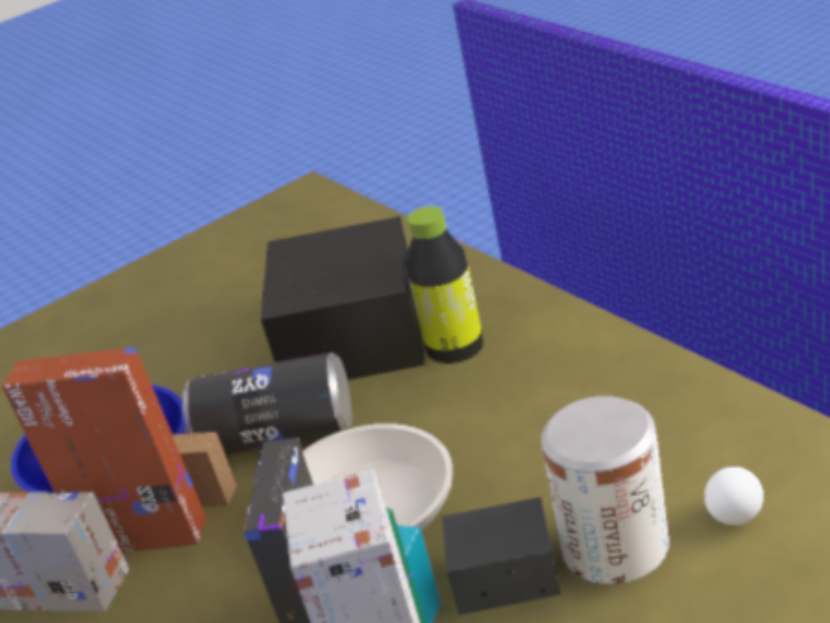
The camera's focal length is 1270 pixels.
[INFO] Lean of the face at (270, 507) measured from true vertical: 90°
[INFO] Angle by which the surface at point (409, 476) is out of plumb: 89°
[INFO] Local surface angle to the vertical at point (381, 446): 33°
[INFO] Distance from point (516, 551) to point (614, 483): 87 millimetres
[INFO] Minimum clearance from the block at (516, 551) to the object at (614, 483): 7 millimetres
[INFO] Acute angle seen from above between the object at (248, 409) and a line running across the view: 1°
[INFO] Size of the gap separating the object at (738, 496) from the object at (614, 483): 31 millimetres
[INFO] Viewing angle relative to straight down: 58°
